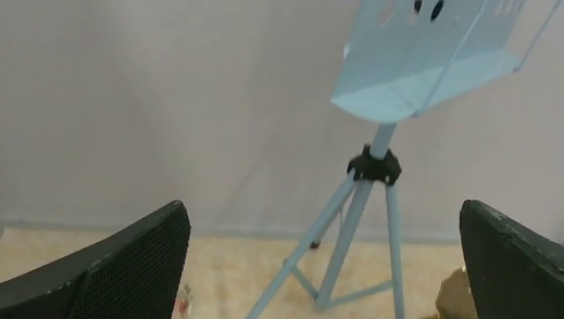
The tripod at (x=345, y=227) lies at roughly 61.1 centimetres from the camera.
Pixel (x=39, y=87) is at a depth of 65.6 centimetres.
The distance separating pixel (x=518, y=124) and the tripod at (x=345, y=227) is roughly 41.2 centimetres.
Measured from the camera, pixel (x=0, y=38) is 61.1 centimetres away.
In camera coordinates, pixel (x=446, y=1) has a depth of 34.6 centimetres.
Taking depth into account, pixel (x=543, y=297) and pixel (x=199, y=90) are 63.6 centimetres apart.
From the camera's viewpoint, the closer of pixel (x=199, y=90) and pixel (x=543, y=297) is pixel (x=543, y=297).
